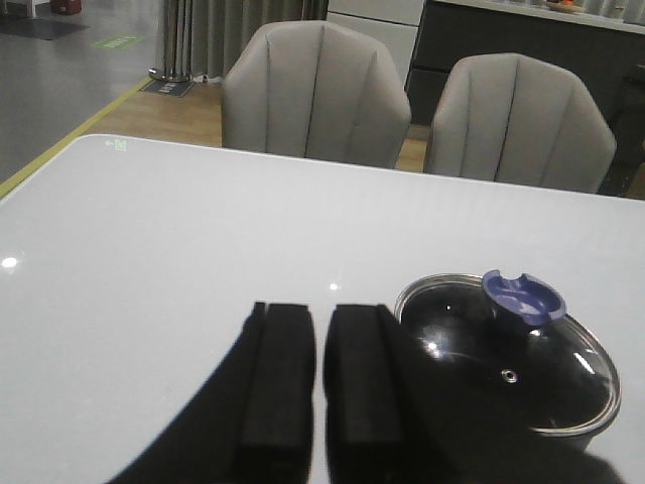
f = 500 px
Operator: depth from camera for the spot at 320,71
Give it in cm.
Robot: Depth: 125.3 cm.
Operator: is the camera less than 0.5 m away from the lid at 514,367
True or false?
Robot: True.
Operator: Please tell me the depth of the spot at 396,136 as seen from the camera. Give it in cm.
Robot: The camera is 120.7 cm from the spot at 396,136.
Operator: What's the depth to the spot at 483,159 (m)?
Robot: The depth is 1.310 m.
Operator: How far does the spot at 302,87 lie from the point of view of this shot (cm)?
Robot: Its depth is about 125.0 cm.
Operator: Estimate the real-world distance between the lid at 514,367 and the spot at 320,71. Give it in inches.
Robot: Somewhere around 40.5 in.
